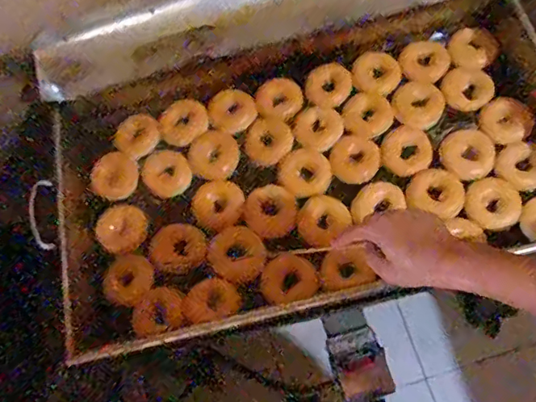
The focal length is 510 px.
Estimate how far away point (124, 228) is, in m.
0.882
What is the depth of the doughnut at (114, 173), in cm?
93.3
